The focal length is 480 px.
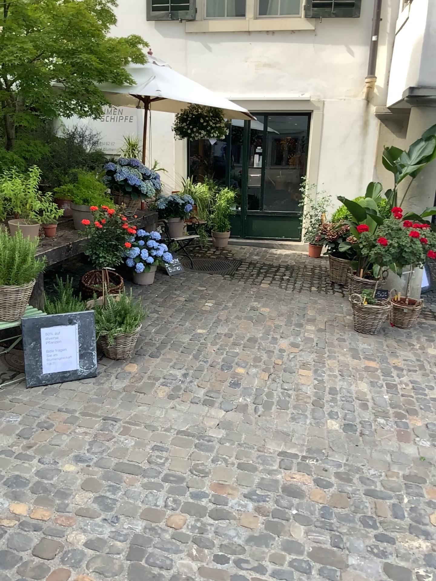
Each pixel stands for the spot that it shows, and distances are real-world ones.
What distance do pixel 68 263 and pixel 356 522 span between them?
9.23ft

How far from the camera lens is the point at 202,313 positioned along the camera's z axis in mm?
4582

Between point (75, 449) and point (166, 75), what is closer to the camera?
point (75, 449)

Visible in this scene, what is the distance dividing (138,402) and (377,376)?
176cm

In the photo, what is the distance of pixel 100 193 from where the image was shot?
4.30 metres

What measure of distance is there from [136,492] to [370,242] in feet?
10.2

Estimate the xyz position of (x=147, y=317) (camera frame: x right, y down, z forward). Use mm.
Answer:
(-632, 306, 4395)

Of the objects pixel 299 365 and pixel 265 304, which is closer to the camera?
pixel 299 365

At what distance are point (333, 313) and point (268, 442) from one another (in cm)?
239

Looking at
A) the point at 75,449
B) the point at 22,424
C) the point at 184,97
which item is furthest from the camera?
the point at 184,97

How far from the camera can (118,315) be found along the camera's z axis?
3561mm

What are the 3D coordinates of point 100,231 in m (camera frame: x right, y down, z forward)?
(-0.88, -0.40, 3.63)

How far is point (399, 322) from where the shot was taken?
15.0 feet

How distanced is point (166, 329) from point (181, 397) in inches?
44.5

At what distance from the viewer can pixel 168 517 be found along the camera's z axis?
2.05 meters

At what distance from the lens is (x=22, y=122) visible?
372 centimetres

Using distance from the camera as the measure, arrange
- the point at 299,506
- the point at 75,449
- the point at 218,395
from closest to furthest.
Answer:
the point at 299,506 → the point at 75,449 → the point at 218,395

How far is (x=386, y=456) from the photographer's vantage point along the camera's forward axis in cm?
263

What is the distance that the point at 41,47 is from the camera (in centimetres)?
336

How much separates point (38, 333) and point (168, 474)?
1318 mm

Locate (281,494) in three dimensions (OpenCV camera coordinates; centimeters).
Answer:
(30, 98, 225)

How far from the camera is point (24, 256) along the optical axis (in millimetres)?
3027

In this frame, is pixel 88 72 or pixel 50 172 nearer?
pixel 88 72
